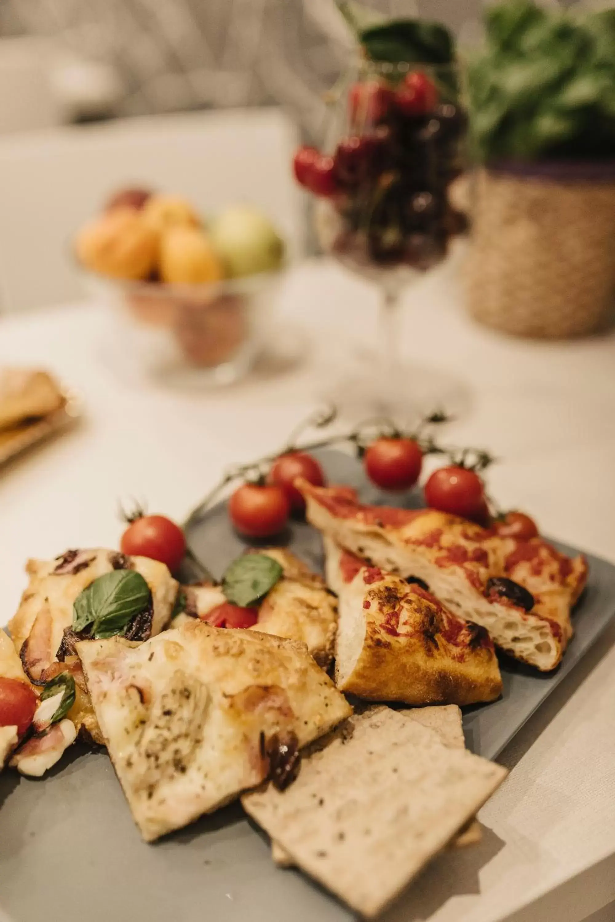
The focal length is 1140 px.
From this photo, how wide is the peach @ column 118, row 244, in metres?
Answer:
0.059 m
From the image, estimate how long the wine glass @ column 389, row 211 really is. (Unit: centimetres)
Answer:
22.4 cm
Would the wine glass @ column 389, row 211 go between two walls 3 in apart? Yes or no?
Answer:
no
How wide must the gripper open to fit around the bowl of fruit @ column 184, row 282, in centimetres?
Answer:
15.5 cm
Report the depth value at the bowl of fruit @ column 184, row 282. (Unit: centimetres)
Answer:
83.2 cm
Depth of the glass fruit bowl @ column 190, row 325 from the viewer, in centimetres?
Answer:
83.4 cm
